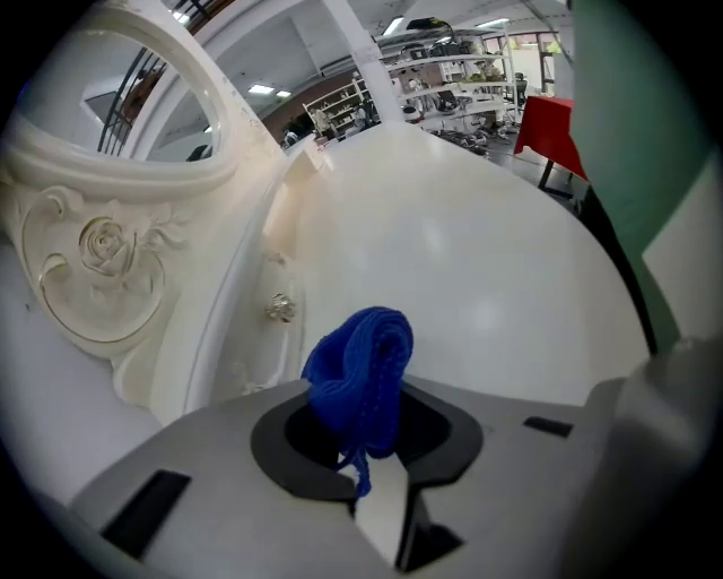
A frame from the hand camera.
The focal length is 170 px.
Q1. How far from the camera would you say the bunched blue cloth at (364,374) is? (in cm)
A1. 7.4 cm.

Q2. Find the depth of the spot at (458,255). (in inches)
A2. 5.8 in.

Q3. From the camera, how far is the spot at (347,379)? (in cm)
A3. 7.4 cm.

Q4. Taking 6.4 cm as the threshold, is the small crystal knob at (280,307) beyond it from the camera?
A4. Yes.

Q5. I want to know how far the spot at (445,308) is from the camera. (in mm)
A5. 132 mm.

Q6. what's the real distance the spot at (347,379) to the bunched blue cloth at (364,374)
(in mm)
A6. 8 mm.

